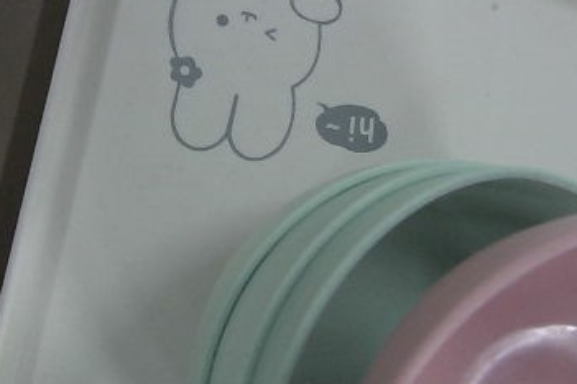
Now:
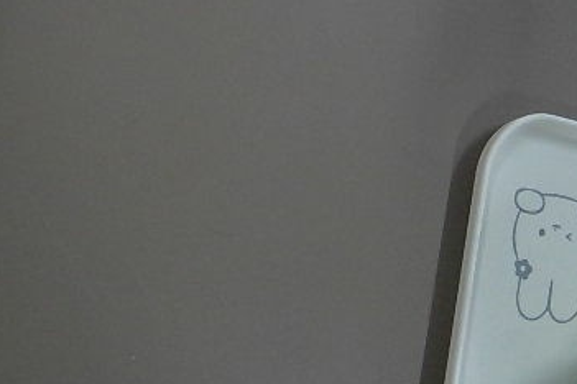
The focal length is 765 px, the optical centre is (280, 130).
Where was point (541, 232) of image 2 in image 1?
[222, 19]
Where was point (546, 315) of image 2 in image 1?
[224, 146]
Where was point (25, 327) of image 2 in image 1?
out of view
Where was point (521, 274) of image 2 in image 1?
[182, 79]
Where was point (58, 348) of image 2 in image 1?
out of view
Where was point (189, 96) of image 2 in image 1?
out of view
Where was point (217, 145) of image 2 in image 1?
out of view
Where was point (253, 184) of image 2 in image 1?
out of view
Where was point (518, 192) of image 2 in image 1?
out of view
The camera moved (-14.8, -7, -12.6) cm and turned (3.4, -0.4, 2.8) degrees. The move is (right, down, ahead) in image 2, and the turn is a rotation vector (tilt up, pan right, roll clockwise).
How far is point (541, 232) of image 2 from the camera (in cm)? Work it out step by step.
Same point in image 1: (222, 19)
Lens distortion: small
Corrected for the turn = (222, 19) rotated by (-3.4, 0.4, -2.8) degrees = (224, 68)
Shift in x = 224 - 541 = -317 px
Pixels from centre = 224 - 280 = -56 px
Depth = (focal length · move right - pixels from centre · move ahead) / shift = (765 · (-14.8) - (-56) · (-12.6)) / (-317) = (-11322 - 705.6) / (-317) = -12027.6 / (-317) = 37.9 cm
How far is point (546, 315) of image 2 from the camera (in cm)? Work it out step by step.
Same point in image 1: (224, 146)
Lens distortion: small
Corrected for the turn = (224, 146) rotated by (-3.4, 0.4, -2.8) degrees = (231, 194)
Shift in x = 231 - 546 = -315 px
Pixels from centre = 231 - 280 = -49 px
Depth = (focal length · move right - pixels from centre · move ahead) / shift = (765 · (-14.8) - (-49) · (-12.6)) / (-315) = (-11322 - 617.4) / (-315) = -11939.4 / (-315) = 37.9 cm
